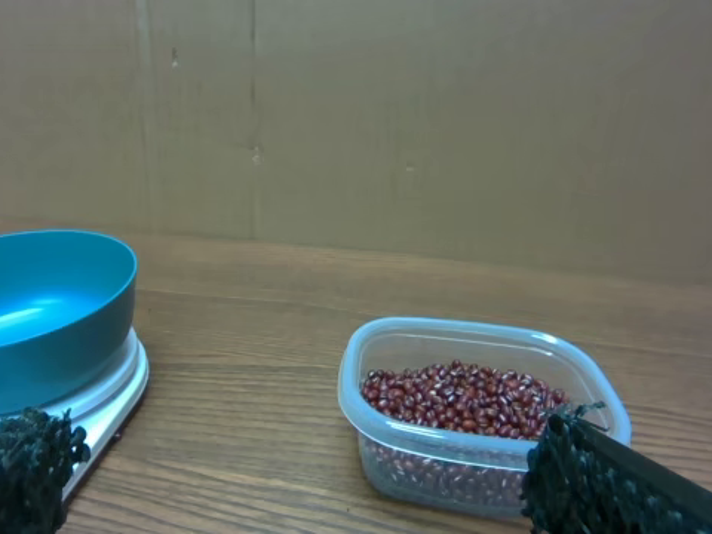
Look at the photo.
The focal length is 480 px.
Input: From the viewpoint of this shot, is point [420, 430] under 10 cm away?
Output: no
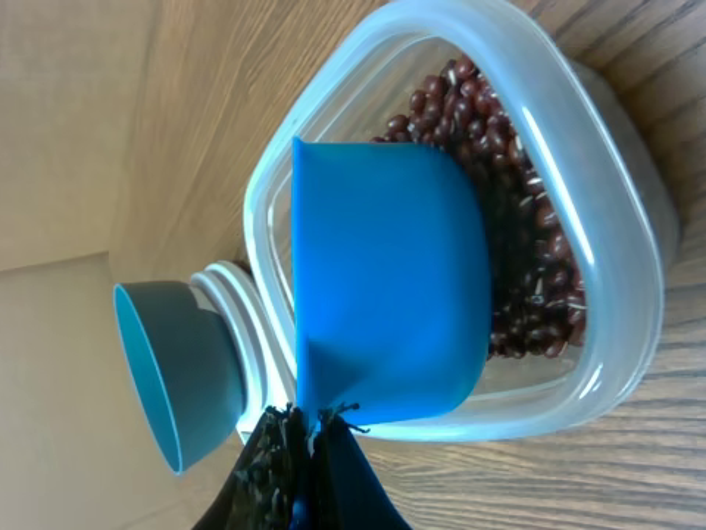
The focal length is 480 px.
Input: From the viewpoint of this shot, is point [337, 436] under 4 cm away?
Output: no
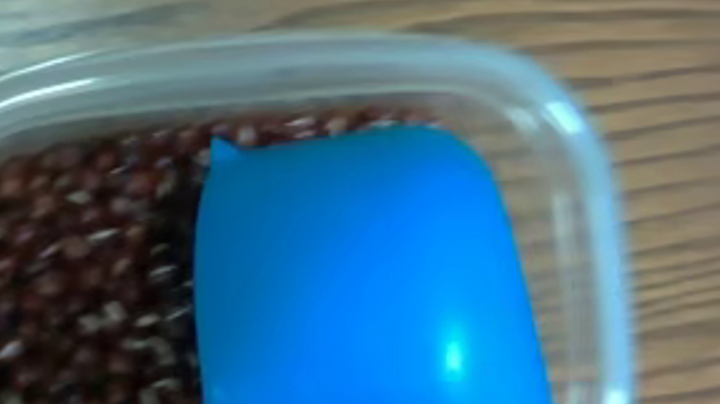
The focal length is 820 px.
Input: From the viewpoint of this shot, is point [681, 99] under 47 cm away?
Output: yes
